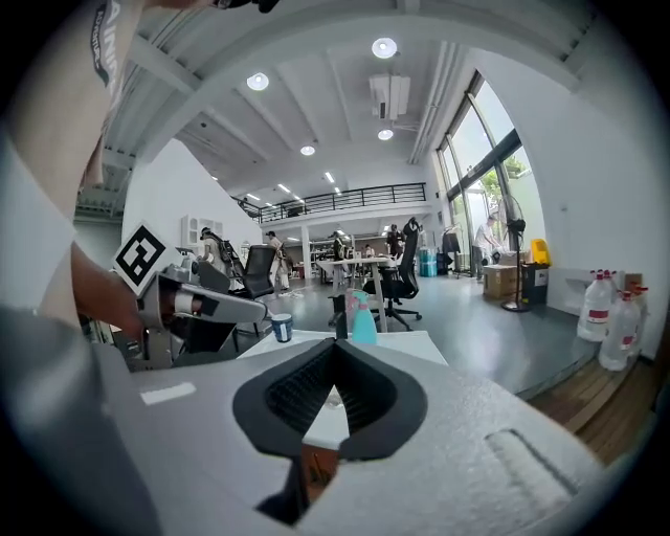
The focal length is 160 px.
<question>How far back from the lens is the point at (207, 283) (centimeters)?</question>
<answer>Estimated at 104.9 cm.</answer>
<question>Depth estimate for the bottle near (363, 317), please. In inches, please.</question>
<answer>Looks like 18.4 in.</answer>
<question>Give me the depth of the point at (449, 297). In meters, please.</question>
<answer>The point at (449, 297) sits about 2.276 m away.</answer>
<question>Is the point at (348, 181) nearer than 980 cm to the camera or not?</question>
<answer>yes</answer>
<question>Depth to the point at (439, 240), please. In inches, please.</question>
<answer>192.5 in, roughly.</answer>
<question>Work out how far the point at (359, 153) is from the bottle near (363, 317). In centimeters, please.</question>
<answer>Somewhere around 716.9 cm.</answer>
